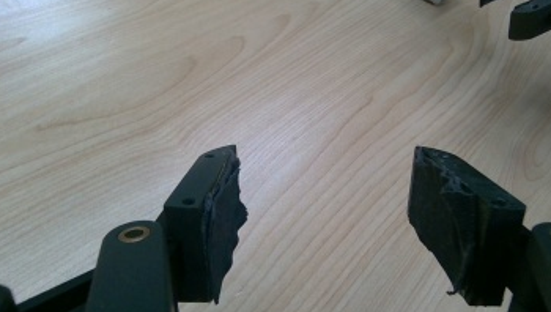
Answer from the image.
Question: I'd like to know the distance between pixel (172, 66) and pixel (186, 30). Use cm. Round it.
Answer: 3 cm

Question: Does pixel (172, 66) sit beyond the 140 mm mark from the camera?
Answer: Yes

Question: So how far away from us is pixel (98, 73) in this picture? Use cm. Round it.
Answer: 21 cm

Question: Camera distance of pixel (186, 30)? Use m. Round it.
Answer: 0.24 m

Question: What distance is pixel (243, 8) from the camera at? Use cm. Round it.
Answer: 26 cm

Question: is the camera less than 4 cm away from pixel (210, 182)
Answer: No

